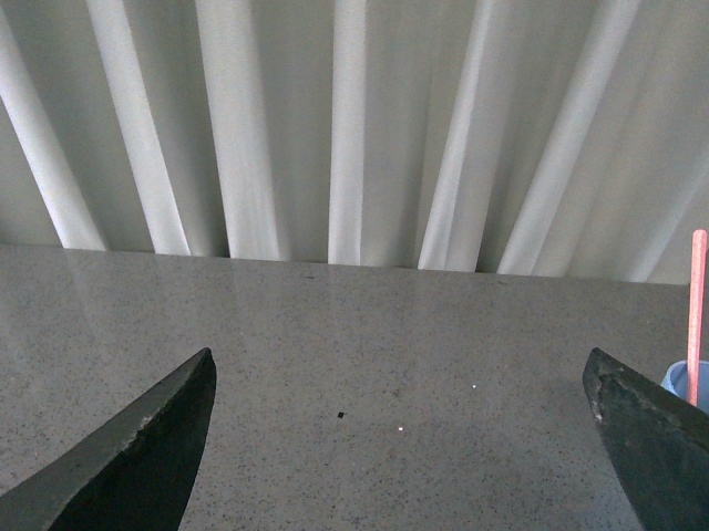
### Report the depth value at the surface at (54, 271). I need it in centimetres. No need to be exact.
64 cm

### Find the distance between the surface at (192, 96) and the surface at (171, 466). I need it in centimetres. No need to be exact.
58 cm

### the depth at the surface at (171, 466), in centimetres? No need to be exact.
8 cm

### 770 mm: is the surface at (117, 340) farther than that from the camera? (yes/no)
No

